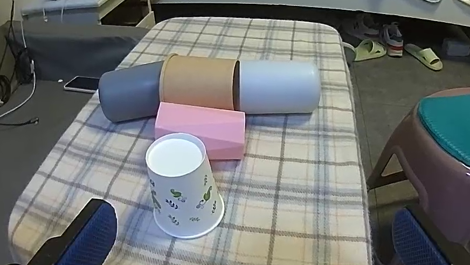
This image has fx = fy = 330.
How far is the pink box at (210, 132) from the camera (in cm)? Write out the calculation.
Real size: about 9.6 cm
Endpoints: (154, 126), (244, 137)
Size in the image = sqrt((244 - 154)^2 + (137 - 126)^2) = 91 px
Depth = focal length * real size / size in the image = 330 * 9.6 / 91 = 34.8 cm
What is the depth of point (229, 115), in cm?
36.5
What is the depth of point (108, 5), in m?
1.074
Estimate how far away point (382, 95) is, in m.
1.354
